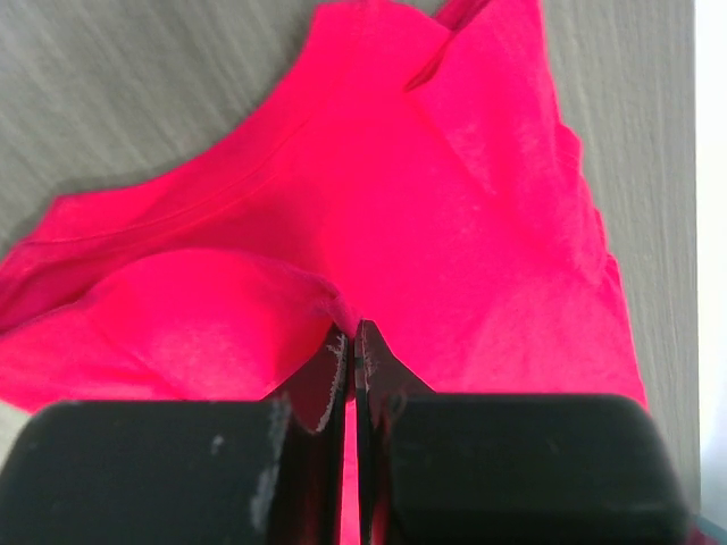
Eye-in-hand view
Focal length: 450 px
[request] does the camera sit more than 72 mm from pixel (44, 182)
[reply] yes
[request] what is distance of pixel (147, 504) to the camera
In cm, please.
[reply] 2.9 cm
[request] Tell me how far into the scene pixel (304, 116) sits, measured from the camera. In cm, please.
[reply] 20.8 cm
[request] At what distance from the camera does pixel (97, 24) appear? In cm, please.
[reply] 16.7 cm
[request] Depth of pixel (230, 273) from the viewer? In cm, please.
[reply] 20.7 cm
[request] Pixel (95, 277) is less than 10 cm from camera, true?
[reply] no
